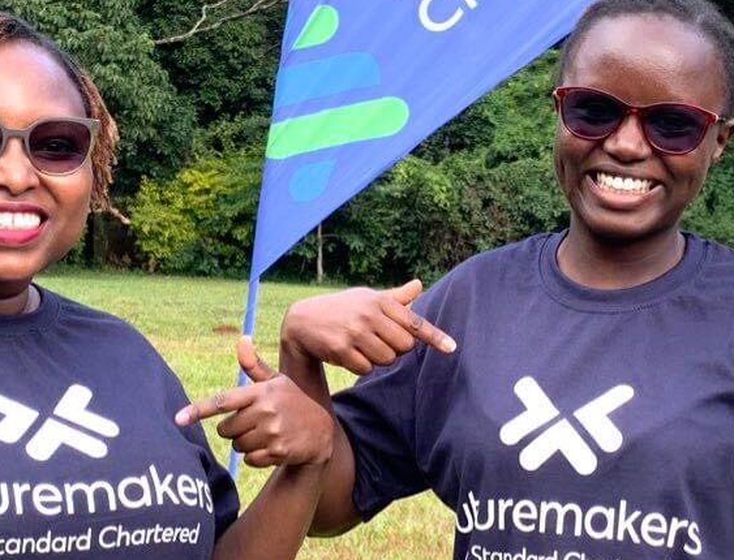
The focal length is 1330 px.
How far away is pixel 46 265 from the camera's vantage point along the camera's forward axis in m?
1.87

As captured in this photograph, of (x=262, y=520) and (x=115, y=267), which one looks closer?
(x=262, y=520)

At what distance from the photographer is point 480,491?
178cm

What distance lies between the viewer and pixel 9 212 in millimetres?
1800

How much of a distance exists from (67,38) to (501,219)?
28.8 feet

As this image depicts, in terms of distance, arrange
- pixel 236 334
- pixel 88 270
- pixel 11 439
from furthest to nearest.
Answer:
pixel 88 270
pixel 236 334
pixel 11 439

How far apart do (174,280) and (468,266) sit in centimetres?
2178

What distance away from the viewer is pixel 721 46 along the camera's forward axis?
1900mm

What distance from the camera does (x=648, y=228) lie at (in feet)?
6.05

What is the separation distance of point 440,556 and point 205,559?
3413 millimetres

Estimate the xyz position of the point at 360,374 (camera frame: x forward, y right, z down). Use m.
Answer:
(1.93, -0.01, 0.14)

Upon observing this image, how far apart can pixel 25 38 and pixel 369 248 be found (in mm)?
23860

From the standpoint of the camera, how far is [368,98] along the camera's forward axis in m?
3.92

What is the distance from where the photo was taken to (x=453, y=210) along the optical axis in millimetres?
25186

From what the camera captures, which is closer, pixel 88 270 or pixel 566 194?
pixel 566 194

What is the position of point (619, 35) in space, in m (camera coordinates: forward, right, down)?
(1.86, 0.35, -0.34)

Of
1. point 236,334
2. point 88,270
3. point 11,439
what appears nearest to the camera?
point 11,439

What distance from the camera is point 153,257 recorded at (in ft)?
84.0

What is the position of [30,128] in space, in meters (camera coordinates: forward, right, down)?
(1.80, -0.46, -0.21)

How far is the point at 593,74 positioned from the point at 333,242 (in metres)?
24.0

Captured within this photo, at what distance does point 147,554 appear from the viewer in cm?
170

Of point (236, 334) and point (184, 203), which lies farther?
point (184, 203)

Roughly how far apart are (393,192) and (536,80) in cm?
490
